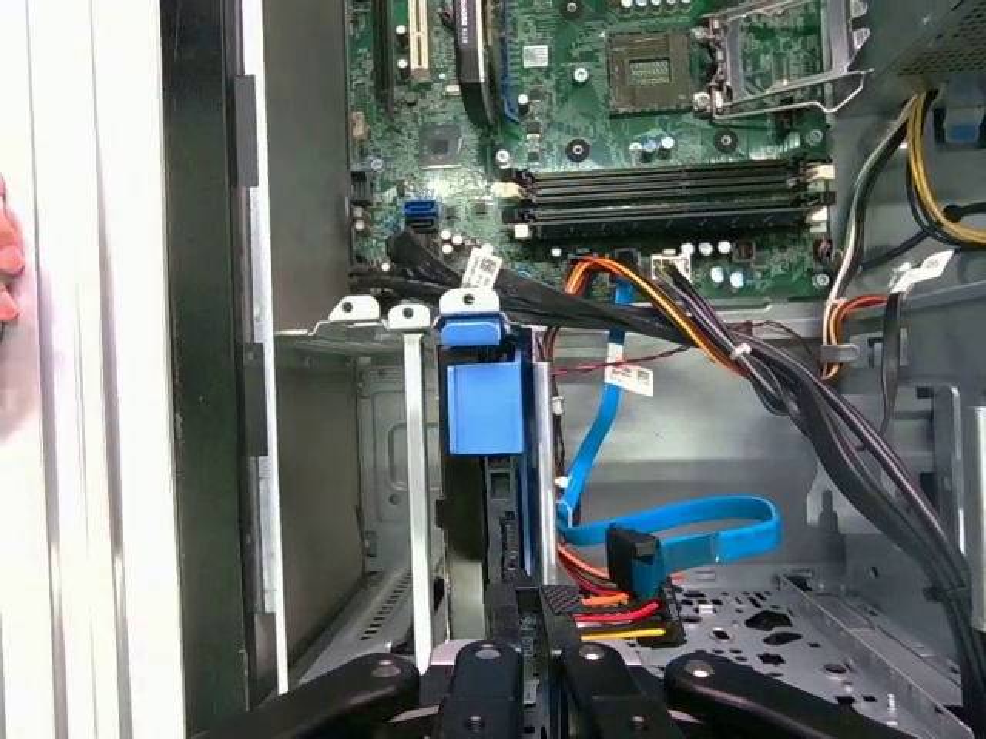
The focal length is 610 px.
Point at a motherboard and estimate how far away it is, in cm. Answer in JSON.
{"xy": [539, 131], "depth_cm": 31.6}
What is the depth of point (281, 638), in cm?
17.3
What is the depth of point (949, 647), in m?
0.231
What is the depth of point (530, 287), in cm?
24.9
